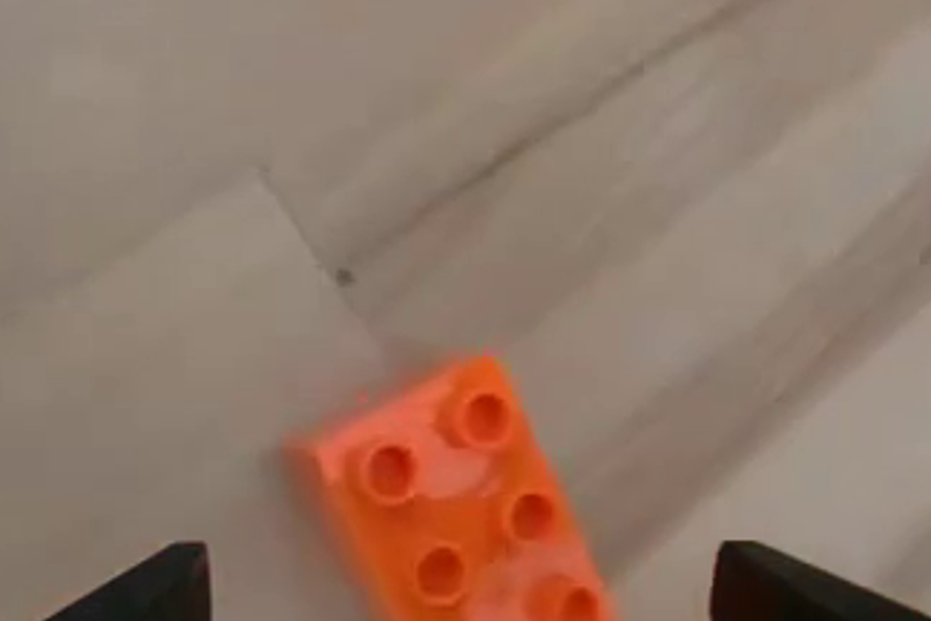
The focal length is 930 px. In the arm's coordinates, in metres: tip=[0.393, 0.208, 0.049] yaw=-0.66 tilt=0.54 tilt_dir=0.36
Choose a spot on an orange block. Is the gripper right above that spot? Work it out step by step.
Orange block: pixel (446, 510)
Where the gripper would land: (391, 561)
Gap right in the picture: about 0.009 m
Gap up in the picture: about 0.008 m
Picture right, in the arm's axes = (cos(yaw), sin(yaw)) = (cos(-0.66), sin(-0.66)) = (0.790, -0.613)
Picture up, in the arm's axes = (-sin(yaw), cos(yaw)) = (0.613, 0.790)
Move = gap right * picture right + gap up * picture up = 0.009 * (0.790, -0.613) + 0.008 * (0.613, 0.790) = (0.012, 0.001) m
Target = tip + move = (0.393, 0.208) + (0.012, 0.001) = (0.405, 0.209) m
Distance to move = sqrt(0.012^2 + 0.001^2) = 0.012 m
Lined up (within 0.02 m)? 0.012 < 0.02, so yes
